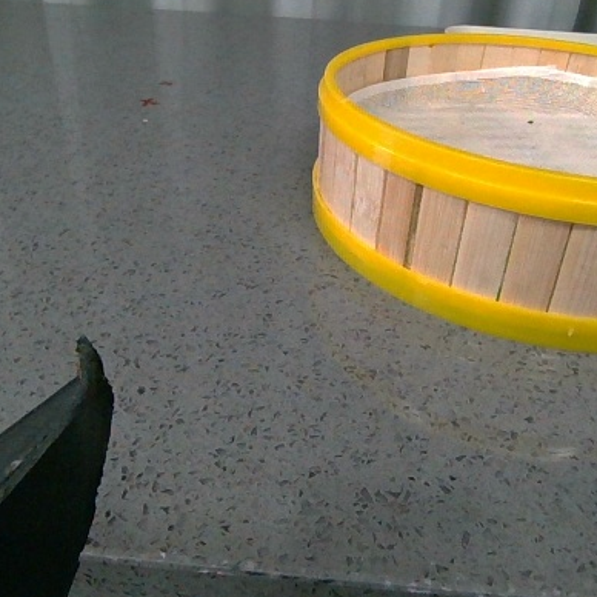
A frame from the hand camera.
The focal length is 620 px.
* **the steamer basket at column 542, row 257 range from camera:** 213 mm.
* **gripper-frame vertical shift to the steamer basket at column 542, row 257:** Down by 36 mm.
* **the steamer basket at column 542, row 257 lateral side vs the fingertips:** Right.
